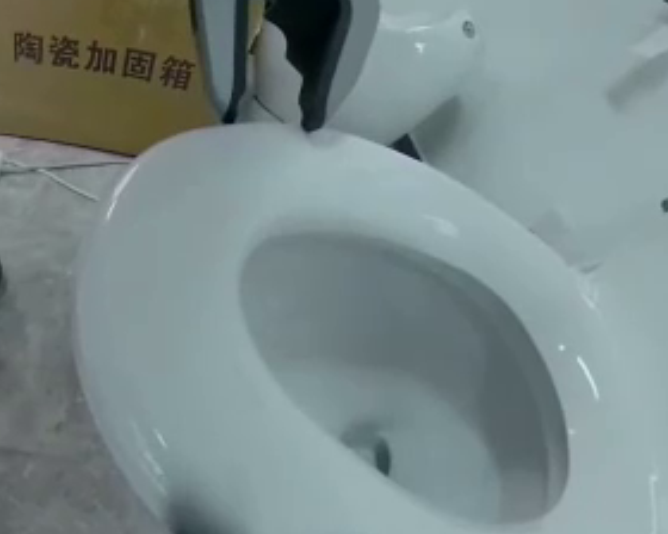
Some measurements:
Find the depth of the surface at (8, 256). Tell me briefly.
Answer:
The estimated depth of the surface at (8, 256) from the camera is 48.7 cm.
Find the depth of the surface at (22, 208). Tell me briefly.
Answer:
The estimated depth of the surface at (22, 208) from the camera is 55.7 cm.
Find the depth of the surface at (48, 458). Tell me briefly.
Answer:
The estimated depth of the surface at (48, 458) from the camera is 34.9 cm.
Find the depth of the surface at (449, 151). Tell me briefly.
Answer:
The estimated depth of the surface at (449, 151) from the camera is 140.0 cm.
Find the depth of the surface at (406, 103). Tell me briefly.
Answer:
The estimated depth of the surface at (406, 103) from the camera is 119.1 cm.
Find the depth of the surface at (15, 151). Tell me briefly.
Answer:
The estimated depth of the surface at (15, 151) from the camera is 62.0 cm.
